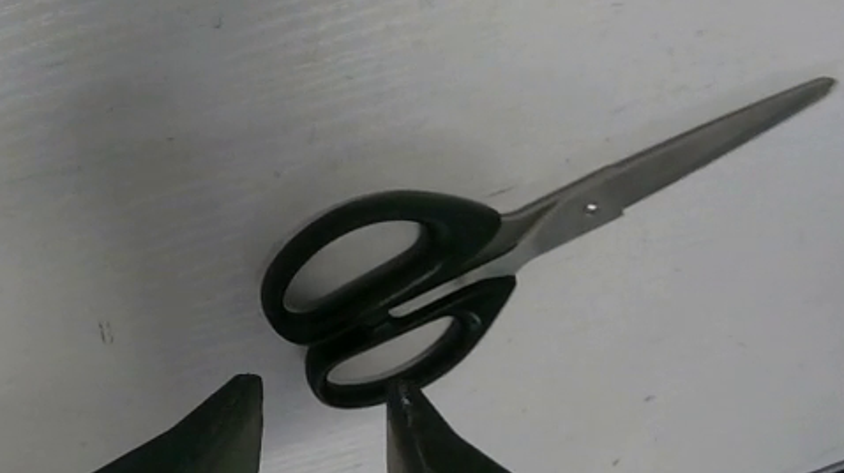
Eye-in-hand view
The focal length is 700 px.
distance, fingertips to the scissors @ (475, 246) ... 0.056 metres
